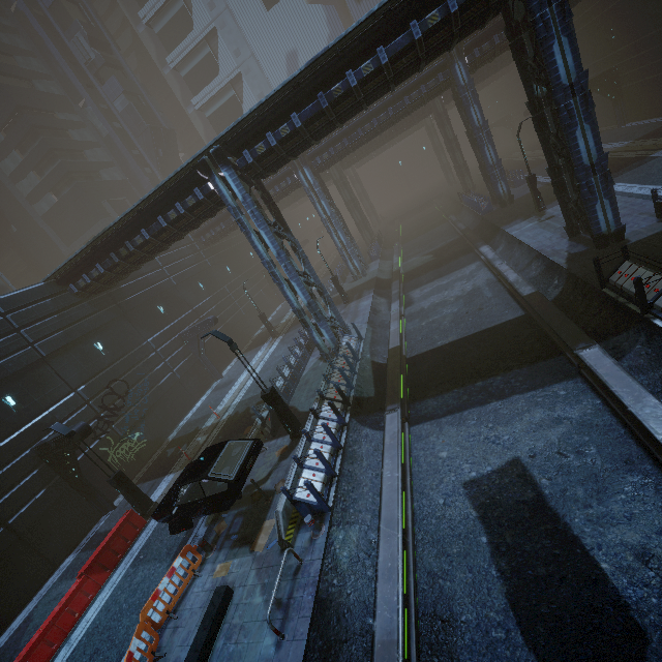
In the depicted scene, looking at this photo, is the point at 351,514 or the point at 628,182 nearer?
the point at 351,514

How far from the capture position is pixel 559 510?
769 cm

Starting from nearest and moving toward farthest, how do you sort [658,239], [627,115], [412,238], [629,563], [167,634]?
[629,563], [167,634], [658,239], [627,115], [412,238]

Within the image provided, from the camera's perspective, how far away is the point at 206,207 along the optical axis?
16.9 meters

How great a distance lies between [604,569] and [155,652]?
1092 cm

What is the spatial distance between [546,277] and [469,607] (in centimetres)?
1433

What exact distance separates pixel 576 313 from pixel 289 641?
14023 mm

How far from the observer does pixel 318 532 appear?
923 cm

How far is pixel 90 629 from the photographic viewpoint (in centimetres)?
1072

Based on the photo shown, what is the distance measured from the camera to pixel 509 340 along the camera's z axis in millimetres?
13977

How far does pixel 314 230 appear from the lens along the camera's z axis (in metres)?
68.5

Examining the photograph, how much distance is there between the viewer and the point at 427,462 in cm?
1080

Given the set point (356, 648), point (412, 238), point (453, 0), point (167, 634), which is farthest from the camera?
point (412, 238)

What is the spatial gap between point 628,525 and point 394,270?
2502 centimetres

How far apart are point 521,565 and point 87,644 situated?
1290 cm

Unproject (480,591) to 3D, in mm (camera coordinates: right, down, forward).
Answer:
(3235, 5631, 7164)

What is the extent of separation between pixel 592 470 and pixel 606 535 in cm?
160

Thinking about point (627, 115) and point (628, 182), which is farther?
point (627, 115)

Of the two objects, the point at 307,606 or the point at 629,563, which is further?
the point at 307,606

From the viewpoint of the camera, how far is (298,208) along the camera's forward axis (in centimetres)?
6556

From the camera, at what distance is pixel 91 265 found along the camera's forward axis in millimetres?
19141

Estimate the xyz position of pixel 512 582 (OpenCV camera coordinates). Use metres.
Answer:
(3.84, 5.33, 7.00)

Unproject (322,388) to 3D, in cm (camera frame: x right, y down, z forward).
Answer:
(-39, 257, 1480)
